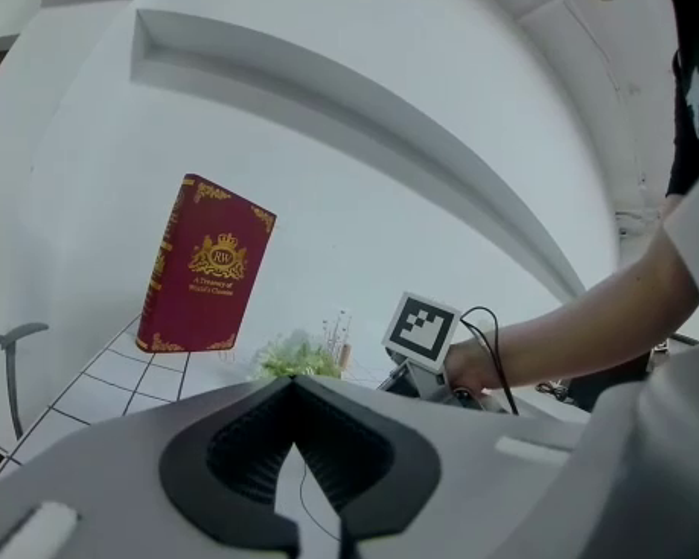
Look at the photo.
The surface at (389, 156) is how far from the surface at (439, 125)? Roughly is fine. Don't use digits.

One hundred eighty-seven millimetres

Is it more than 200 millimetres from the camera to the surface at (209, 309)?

Yes

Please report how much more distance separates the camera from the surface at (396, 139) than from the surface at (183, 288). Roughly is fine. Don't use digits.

Four hundred forty-eight millimetres

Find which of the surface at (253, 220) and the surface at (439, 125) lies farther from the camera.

The surface at (439, 125)

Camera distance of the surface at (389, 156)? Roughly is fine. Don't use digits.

Seven hundred twenty-five millimetres

